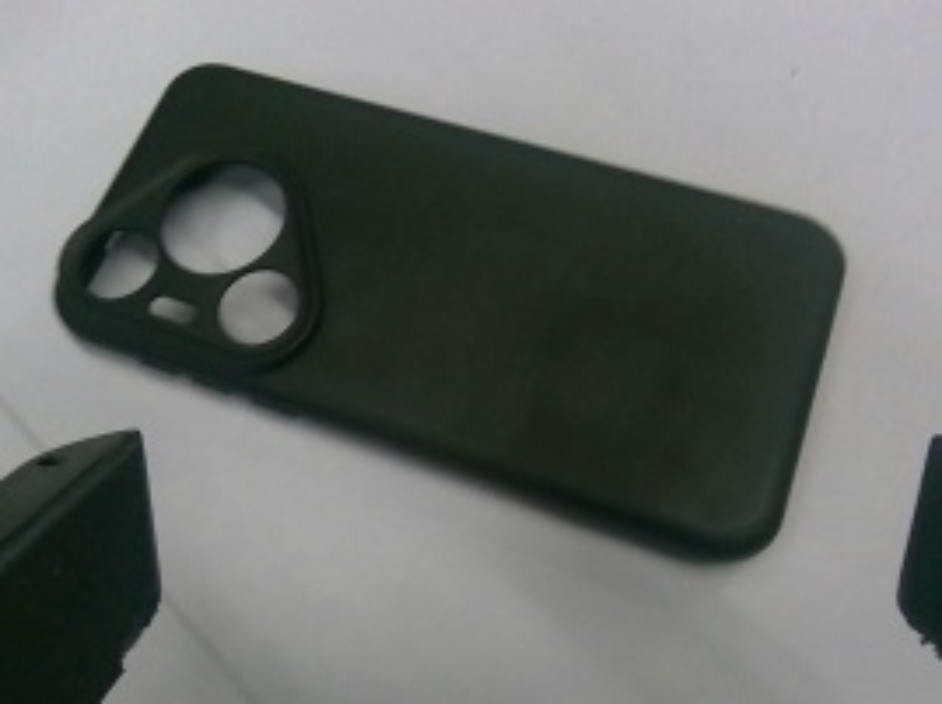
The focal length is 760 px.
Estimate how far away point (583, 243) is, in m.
0.167
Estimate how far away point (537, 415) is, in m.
0.155
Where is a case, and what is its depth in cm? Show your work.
Pixel: (467, 299)
Edges: (106, 192), (810, 404)
Apparent size = sqrt((810 - 106)^2 + (404 - 192)^2) = 735 px
Actual size ≈ 16.6 cm
Distance = focal length * actual size / apparent size = 760 * 16.6 / 735 = 17.2 cm
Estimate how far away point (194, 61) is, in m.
0.202
